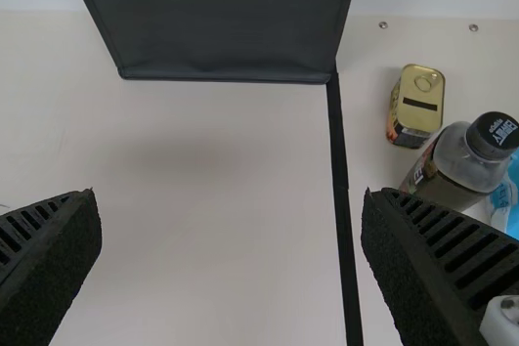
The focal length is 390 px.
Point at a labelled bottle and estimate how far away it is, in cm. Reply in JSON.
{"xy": [460, 168], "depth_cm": 34.2}
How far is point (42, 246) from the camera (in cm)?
8.5
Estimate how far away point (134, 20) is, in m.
0.443
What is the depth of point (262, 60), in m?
0.501
